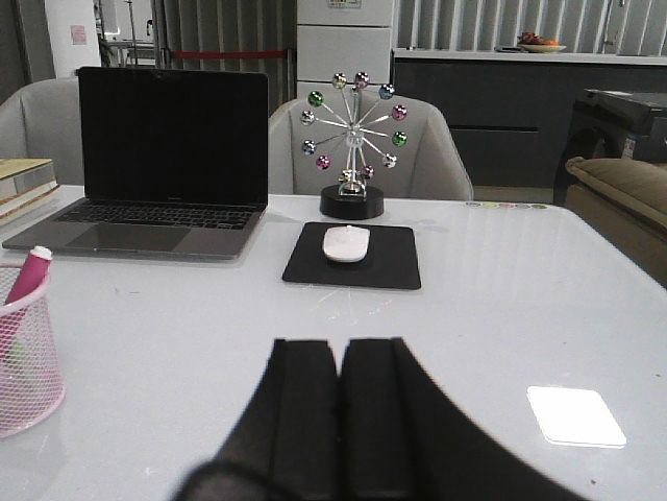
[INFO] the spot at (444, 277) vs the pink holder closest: pink holder
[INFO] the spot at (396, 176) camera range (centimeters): 102
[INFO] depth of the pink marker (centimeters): 37
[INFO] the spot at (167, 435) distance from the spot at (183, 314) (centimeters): 17
